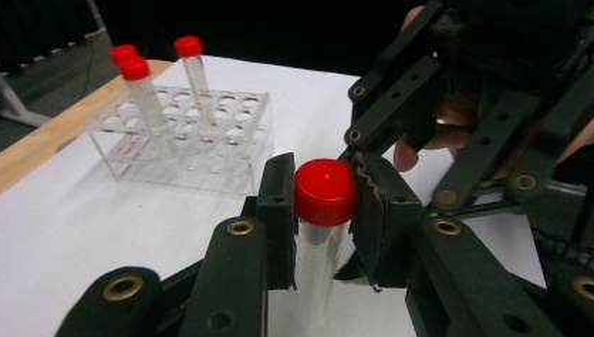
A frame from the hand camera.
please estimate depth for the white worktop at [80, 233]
About 27.6 cm.
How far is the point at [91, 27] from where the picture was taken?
The point at [91, 27] sits about 216.9 cm away.
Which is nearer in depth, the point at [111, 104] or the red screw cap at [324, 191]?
The red screw cap at [324, 191], by the look of it.
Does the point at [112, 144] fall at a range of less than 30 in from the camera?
Yes.
